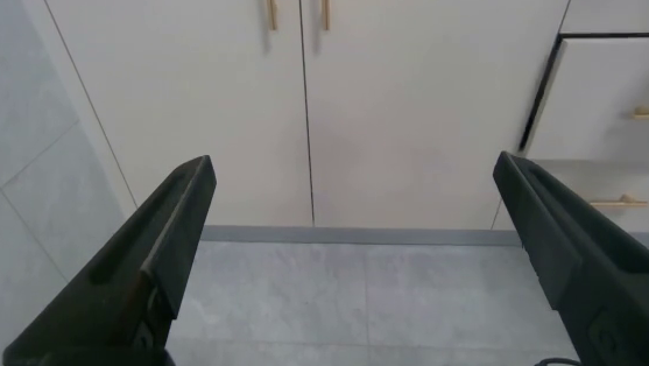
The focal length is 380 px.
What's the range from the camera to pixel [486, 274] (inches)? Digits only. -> 36.5
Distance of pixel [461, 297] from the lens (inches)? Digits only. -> 34.7
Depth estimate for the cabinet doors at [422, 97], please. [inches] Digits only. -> 26.7
